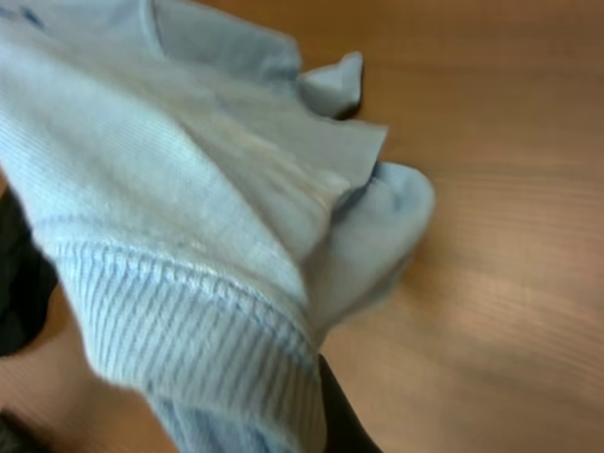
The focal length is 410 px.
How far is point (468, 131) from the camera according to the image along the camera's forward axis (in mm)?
414

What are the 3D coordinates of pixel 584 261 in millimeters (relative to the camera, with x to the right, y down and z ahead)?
(240, 29, 351)

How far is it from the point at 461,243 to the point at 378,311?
0.338ft

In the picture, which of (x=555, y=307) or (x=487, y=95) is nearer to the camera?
(x=555, y=307)

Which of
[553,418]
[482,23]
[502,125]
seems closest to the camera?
[553,418]

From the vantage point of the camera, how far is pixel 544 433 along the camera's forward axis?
333 millimetres

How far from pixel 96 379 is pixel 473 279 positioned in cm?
47.0

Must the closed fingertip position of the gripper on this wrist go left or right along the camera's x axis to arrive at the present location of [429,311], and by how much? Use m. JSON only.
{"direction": "right", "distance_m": 0.123}

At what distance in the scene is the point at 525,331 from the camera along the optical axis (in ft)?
1.165

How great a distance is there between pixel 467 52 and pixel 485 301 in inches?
10.26

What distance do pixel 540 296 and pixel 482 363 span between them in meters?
0.077

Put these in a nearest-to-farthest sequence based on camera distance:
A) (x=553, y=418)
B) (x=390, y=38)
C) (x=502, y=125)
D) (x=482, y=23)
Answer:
(x=553, y=418) → (x=502, y=125) → (x=482, y=23) → (x=390, y=38)

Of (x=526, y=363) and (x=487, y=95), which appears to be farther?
(x=487, y=95)

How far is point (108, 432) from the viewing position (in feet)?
1.610

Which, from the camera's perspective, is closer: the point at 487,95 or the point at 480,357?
the point at 480,357

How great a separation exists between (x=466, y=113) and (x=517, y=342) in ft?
0.741

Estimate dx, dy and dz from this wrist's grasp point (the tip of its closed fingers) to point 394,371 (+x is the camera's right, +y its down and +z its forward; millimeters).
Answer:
(89, 103, 292)

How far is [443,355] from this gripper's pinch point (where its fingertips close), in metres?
0.320

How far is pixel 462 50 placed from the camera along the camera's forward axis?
0.437 m

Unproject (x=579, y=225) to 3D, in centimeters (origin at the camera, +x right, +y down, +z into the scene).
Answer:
(24.1, -0.1, 35.8)

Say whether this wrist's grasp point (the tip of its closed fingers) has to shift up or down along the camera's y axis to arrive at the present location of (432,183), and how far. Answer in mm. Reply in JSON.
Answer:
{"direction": "up", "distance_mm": 78}

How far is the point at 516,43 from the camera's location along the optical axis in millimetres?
417

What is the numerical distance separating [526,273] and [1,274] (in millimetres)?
692

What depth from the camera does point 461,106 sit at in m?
0.423

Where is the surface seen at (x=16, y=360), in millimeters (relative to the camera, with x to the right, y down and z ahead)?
(-417, 196, 581)

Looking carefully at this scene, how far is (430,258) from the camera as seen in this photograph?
39.8 cm

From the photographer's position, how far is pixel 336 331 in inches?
16.38
